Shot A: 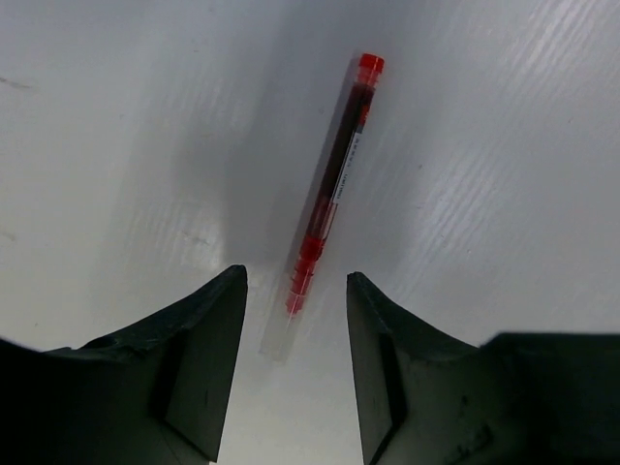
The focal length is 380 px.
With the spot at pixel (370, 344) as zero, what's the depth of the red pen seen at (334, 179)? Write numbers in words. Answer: Six centimetres.
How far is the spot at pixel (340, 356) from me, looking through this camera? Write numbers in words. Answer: Nineteen centimetres.
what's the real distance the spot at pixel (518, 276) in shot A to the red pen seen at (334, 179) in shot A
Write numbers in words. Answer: Ten centimetres.
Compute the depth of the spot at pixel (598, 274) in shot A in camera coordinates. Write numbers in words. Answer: Eighteen centimetres.
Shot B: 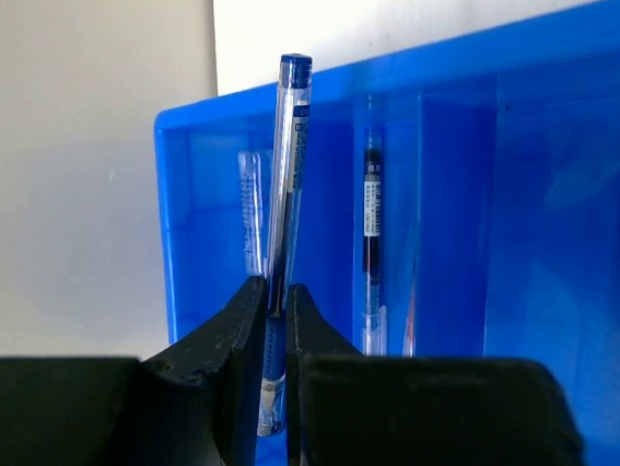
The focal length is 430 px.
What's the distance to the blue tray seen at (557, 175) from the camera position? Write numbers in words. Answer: Seventeen centimetres.
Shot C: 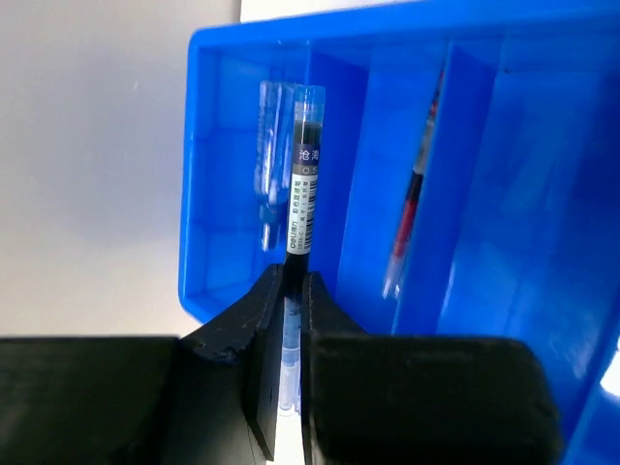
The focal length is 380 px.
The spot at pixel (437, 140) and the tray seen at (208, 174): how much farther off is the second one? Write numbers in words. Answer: Ten centimetres.
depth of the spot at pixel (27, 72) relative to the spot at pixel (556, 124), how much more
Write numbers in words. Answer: Six centimetres.
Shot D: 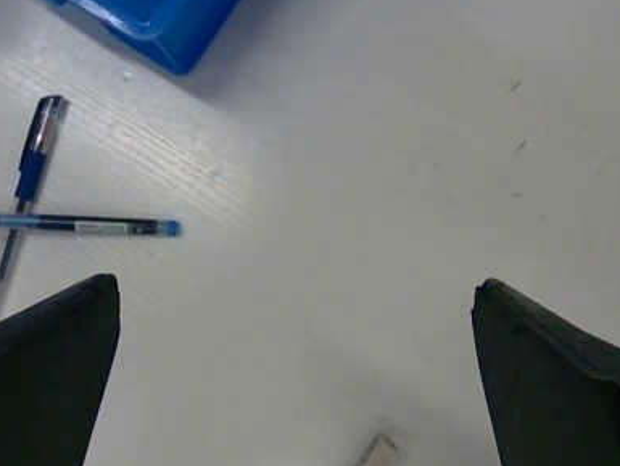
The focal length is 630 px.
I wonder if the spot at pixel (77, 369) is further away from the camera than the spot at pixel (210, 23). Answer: No.
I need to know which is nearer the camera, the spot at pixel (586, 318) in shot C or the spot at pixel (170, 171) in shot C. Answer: The spot at pixel (586, 318) in shot C.
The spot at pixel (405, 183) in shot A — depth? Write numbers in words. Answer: Sixteen centimetres.
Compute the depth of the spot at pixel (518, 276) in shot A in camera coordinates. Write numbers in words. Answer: Eighteen centimetres.
